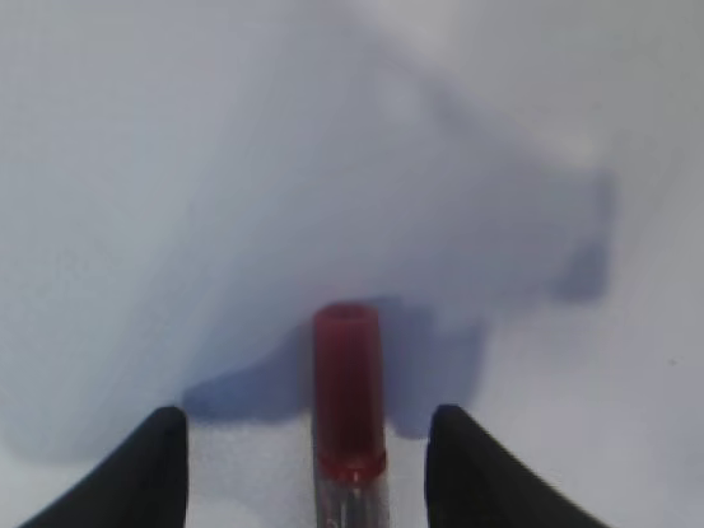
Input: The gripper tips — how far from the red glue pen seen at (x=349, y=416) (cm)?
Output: 1.0
